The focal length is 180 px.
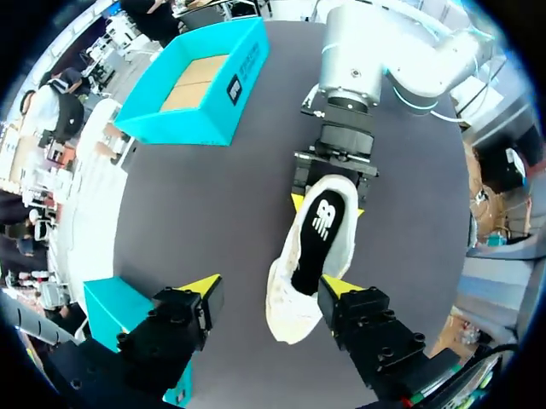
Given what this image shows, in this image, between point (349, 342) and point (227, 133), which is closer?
point (349, 342)

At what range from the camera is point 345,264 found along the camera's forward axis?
0.748 ft

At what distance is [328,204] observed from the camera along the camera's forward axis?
11.00 inches

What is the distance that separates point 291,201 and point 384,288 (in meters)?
0.258

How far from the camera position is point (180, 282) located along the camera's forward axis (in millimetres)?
340

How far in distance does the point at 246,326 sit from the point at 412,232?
1.279ft

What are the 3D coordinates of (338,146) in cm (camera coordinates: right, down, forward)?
(7.3, -6.9, 18.1)

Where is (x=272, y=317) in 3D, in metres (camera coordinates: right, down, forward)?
(0.002, 0.178, 0.257)

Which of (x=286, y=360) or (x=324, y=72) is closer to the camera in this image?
(x=324, y=72)

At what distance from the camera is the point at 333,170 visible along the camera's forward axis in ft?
1.076

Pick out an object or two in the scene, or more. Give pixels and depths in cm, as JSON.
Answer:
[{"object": "box", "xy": [235, 89], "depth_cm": 30.7}, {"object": "shoe", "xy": [299, 298], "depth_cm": 22.6}, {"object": "black insole", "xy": [320, 234], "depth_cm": 27.9}]

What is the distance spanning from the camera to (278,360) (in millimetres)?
285

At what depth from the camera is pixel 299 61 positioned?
1.248ft

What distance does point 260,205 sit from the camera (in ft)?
1.110

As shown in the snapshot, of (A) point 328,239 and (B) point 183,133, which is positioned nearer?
(A) point 328,239

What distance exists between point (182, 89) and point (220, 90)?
0.294 metres

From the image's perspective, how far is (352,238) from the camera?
0.753 feet

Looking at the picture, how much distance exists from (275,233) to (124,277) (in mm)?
467
